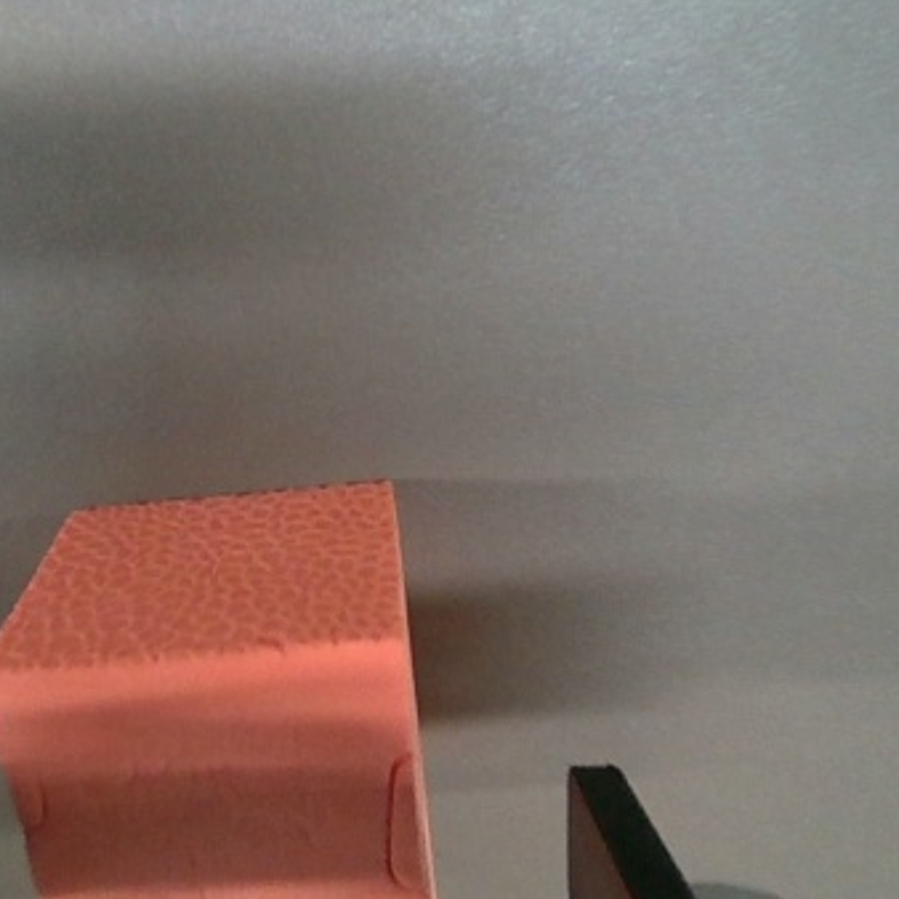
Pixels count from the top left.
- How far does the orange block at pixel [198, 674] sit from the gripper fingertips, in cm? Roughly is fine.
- Approximately 4 cm.
